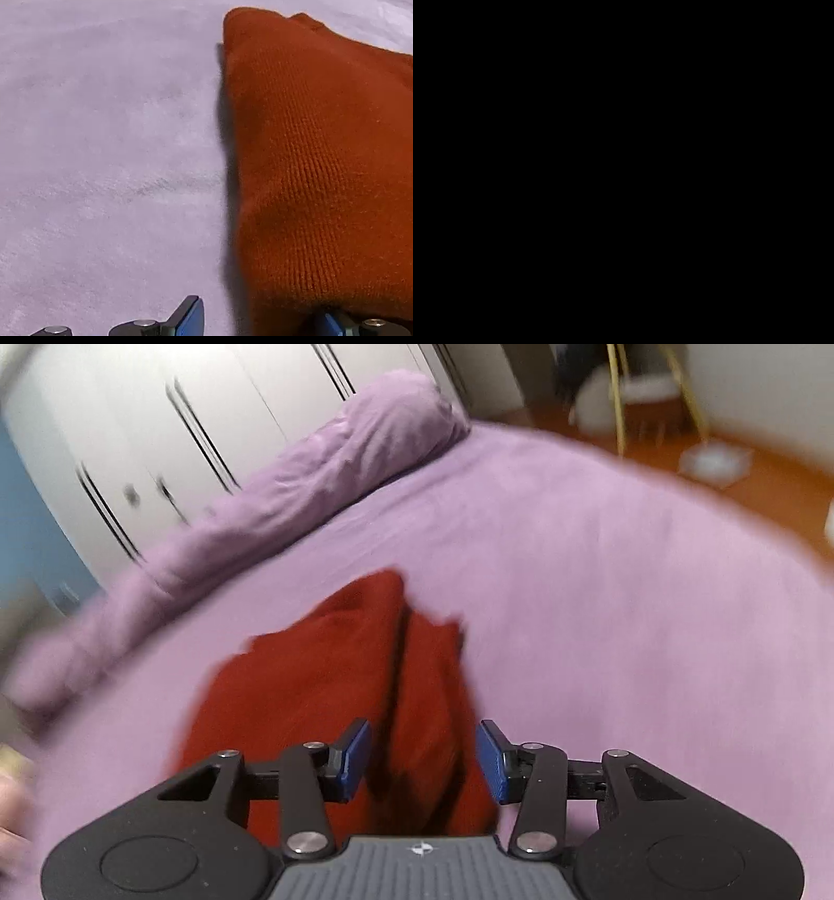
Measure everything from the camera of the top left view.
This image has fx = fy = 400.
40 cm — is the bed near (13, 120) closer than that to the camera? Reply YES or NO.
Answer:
YES
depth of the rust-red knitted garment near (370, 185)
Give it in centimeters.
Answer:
14.1 cm
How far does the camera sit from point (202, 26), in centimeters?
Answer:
33.3 cm
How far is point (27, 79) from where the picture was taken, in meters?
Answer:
0.248 m
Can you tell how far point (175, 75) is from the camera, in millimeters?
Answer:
277 mm
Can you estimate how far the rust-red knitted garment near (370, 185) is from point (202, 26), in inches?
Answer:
9.4 in
